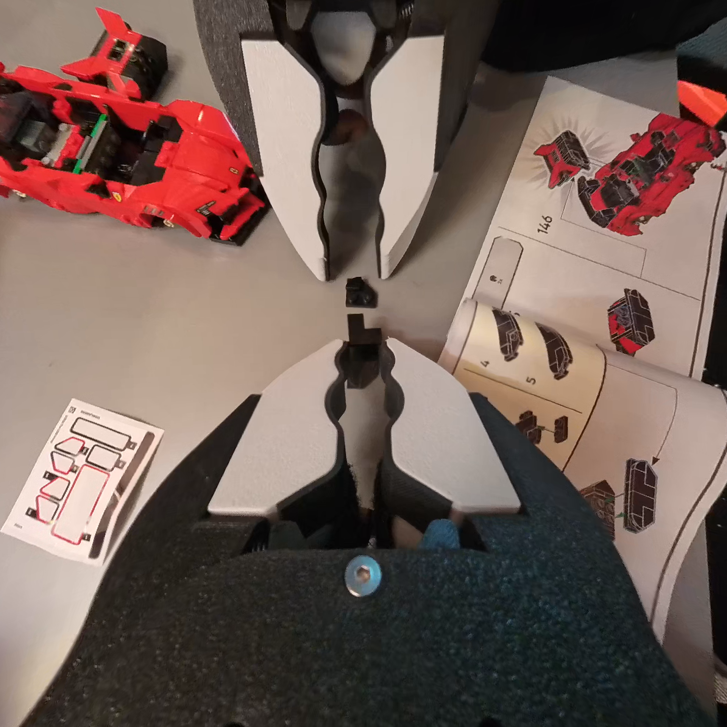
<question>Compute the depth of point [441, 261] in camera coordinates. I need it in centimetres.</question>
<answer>Roughly 17.4 cm.</answer>
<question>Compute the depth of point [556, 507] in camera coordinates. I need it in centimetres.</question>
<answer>Roughly 6.3 cm.</answer>
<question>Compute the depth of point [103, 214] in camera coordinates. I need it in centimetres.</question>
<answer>Roughly 17.2 cm.</answer>
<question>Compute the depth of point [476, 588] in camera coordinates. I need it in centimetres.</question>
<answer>Roughly 4.8 cm.</answer>
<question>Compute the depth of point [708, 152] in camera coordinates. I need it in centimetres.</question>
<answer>Roughly 18.8 cm.</answer>
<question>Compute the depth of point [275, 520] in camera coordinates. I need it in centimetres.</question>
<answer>Roughly 6.3 cm.</answer>
